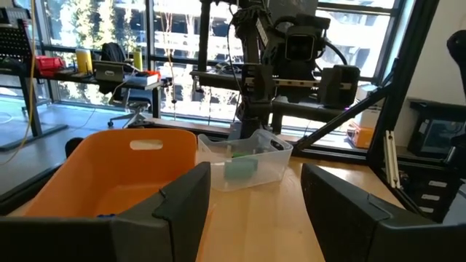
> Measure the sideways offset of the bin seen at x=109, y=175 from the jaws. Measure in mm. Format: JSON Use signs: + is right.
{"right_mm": -253}
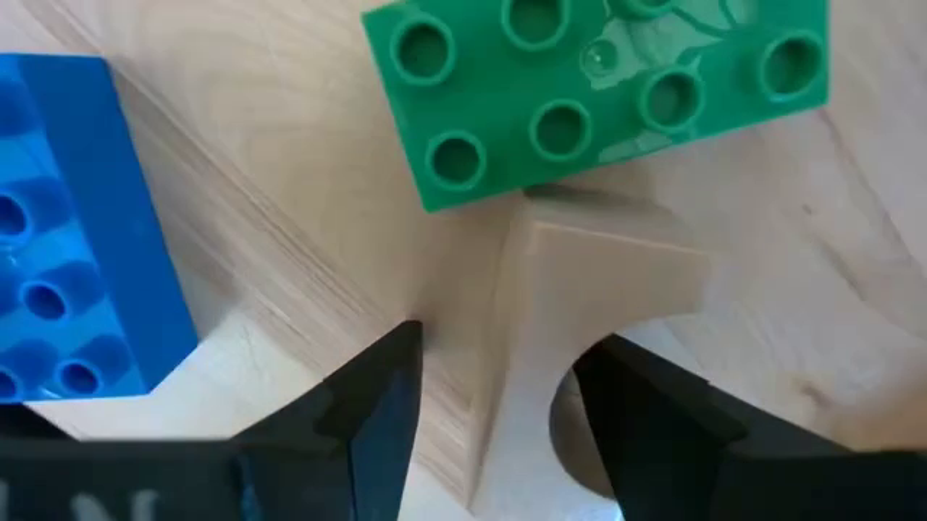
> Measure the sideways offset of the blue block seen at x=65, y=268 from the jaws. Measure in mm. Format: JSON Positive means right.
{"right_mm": -83}
